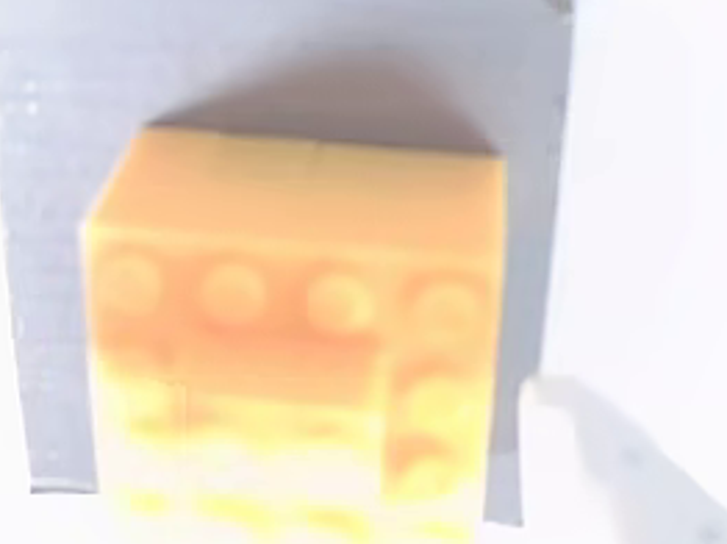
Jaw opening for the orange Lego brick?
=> Approximately 3.1 cm
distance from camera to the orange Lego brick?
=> Approximately 11.4 cm
